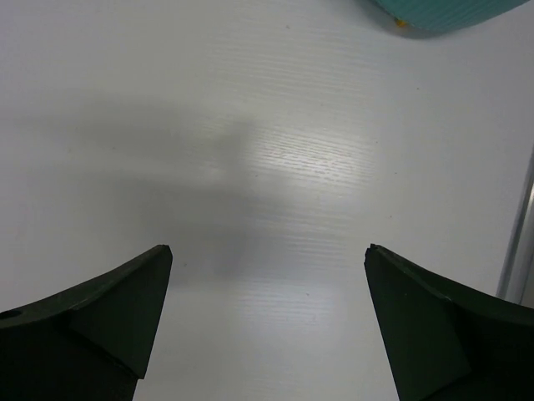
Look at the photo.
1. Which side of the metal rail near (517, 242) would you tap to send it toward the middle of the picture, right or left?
right
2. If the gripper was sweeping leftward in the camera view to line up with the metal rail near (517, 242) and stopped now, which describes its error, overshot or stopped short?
overshot
